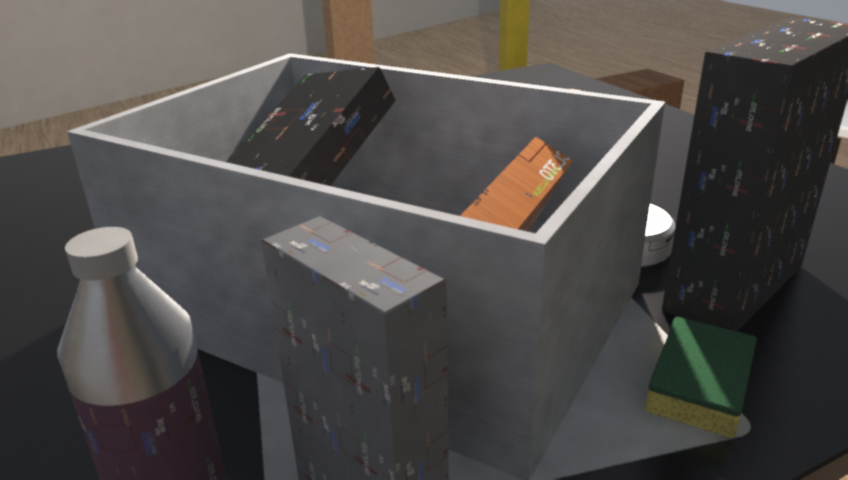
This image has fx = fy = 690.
Of the spot at (550, 80) and the box near (755, 168), the shallower in depth is the box near (755, 168).
Between the sponge near (702, 376) and the bottle near (134, 369), the greater distance from the camera belongs to the sponge.
The distance separating the sponge near (702, 376) and the bottle near (134, 369) is roughly 36.2 centimetres.
The distance between the lens and the spot at (764, 348) is 54.4 centimetres.
